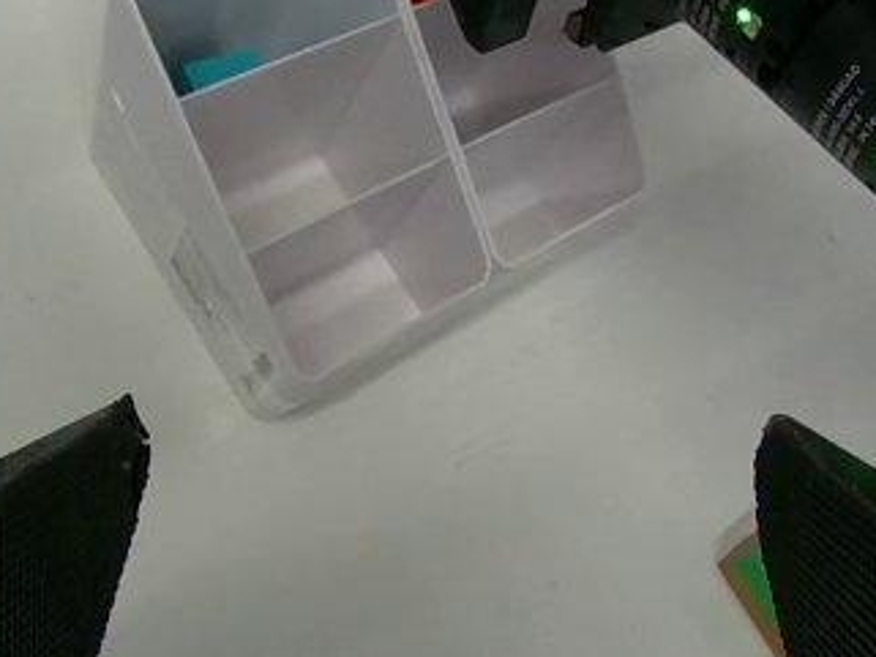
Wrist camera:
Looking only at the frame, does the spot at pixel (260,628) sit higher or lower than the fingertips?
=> In the frame, the spot at pixel (260,628) appears lower than the fingertips.
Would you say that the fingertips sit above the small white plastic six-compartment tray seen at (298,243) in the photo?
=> No.
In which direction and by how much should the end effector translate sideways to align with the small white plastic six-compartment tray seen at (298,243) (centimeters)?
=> From here, 6.5 centimeters left.
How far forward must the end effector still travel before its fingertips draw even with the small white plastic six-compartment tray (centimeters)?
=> Approx. 18.7 centimeters.
